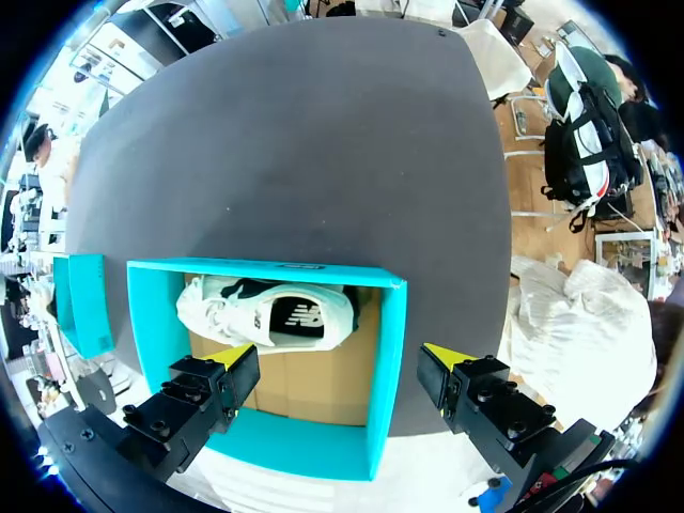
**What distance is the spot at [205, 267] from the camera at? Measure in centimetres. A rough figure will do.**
21 cm

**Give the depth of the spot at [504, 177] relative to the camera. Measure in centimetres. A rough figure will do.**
31 cm

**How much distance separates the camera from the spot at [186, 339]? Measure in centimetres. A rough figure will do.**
35 cm

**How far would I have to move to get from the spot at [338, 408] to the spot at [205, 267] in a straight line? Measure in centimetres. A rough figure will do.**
32 cm

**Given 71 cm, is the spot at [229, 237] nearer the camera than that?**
yes

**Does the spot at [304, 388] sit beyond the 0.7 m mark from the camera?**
no

